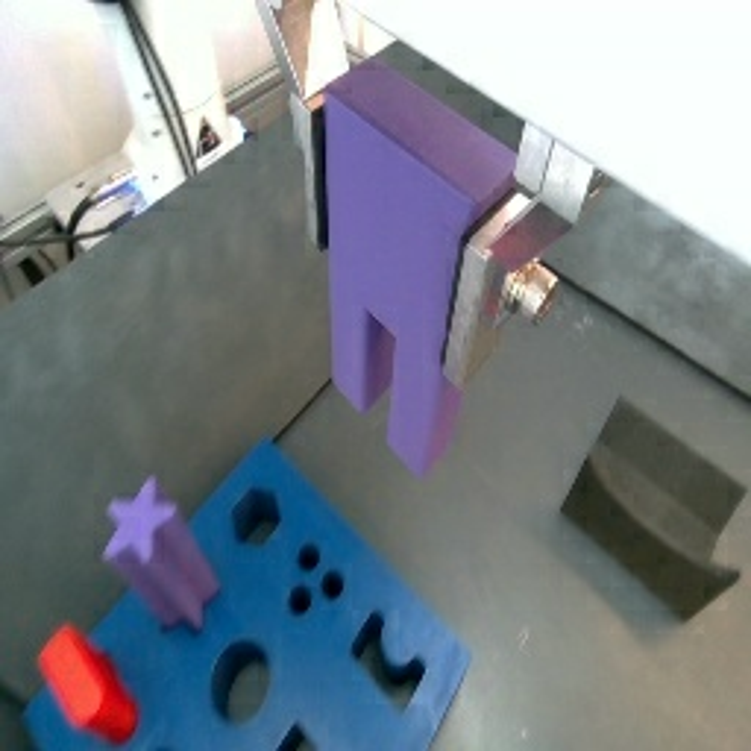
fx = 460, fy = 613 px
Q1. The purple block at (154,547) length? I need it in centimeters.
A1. About 9.9 centimetres, I think.

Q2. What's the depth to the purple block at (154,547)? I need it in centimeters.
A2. 27.9 centimetres.

